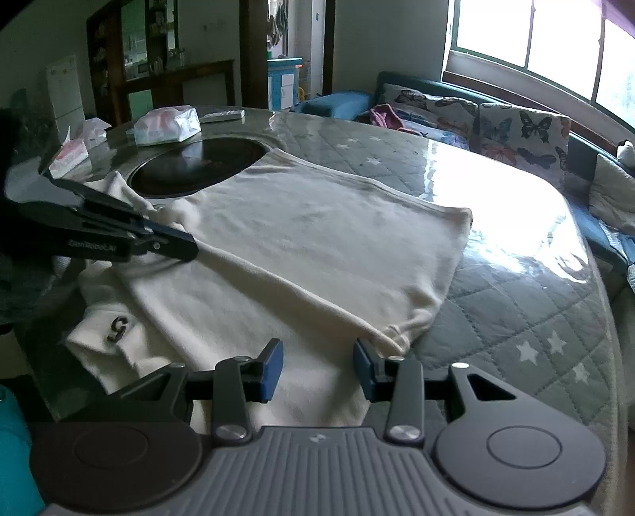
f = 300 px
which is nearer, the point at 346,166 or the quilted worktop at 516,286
The quilted worktop at 516,286.

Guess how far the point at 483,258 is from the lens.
25.1 cm.

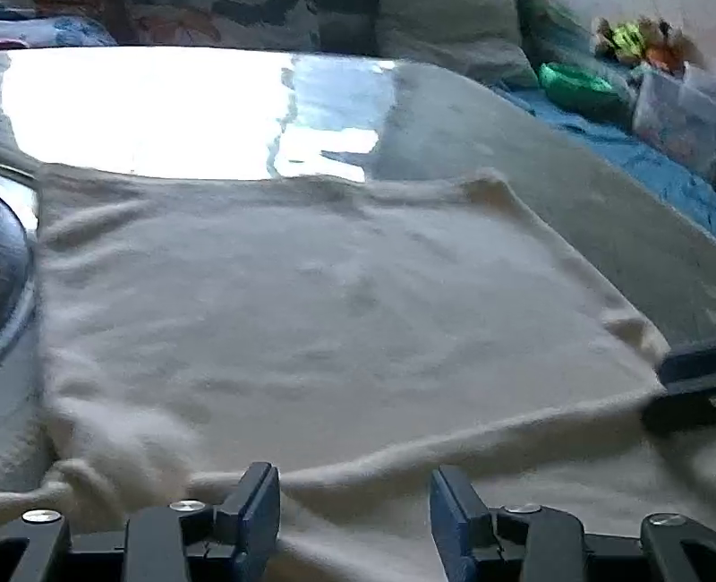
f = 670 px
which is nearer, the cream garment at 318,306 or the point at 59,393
The point at 59,393.

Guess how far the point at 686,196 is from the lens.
157.9 cm.

